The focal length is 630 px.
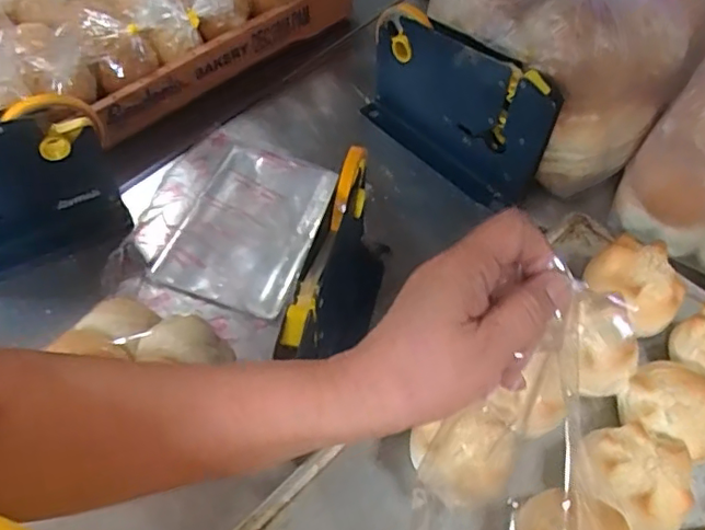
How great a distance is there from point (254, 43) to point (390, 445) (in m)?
0.49

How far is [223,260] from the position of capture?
0.60 meters

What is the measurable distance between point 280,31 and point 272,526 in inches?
22.27

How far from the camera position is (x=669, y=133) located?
573 mm

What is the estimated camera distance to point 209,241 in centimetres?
61.1

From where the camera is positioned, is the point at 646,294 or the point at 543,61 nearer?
the point at 646,294

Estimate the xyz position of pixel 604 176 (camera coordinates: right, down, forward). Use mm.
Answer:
(272, -95, 682)

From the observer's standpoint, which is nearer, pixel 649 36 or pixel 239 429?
pixel 239 429

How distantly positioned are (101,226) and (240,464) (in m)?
0.42

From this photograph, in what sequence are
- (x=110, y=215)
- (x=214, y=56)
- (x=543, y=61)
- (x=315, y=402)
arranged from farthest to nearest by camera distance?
(x=214, y=56), (x=110, y=215), (x=543, y=61), (x=315, y=402)

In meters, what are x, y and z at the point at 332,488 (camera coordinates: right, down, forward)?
(-0.015, 0.165, 0.465)

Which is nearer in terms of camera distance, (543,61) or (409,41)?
(543,61)

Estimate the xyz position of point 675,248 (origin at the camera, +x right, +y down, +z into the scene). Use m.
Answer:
(0.321, -0.017, 0.628)

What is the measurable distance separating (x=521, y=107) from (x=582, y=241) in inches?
5.47

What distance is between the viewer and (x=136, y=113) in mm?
674

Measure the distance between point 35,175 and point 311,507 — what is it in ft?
1.24

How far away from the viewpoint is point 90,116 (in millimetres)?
558

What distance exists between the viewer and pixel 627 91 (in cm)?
60.4

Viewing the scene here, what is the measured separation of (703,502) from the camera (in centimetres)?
47.1

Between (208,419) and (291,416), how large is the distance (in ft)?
0.13

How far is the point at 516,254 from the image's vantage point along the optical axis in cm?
30.2

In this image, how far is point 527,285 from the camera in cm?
29.8

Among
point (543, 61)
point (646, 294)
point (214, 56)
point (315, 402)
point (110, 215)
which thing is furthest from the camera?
point (214, 56)
